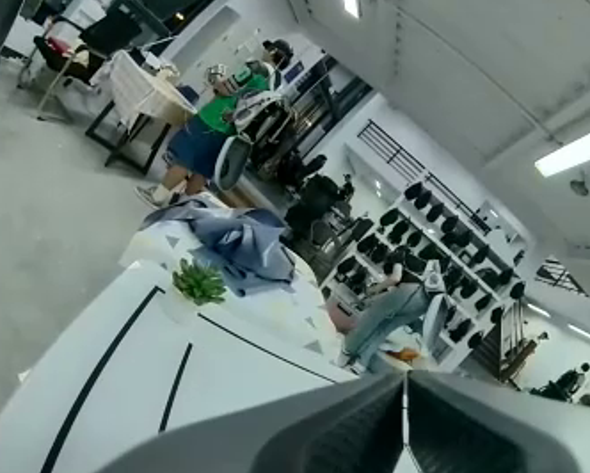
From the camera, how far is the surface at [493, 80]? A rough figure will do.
Roughly 1.8 metres

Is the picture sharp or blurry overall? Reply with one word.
Blurry

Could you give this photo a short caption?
A tilted view of a busy indoor workspace, with a potted plant on a white table and people working in the background.

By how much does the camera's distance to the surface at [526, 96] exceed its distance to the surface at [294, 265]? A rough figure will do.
Roughly 0.5 metres

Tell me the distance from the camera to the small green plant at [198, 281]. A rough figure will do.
Roughly 0.4 metres

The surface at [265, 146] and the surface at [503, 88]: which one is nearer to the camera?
The surface at [503, 88]

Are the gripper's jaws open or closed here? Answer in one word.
Closed

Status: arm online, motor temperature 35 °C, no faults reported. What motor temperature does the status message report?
35 °C

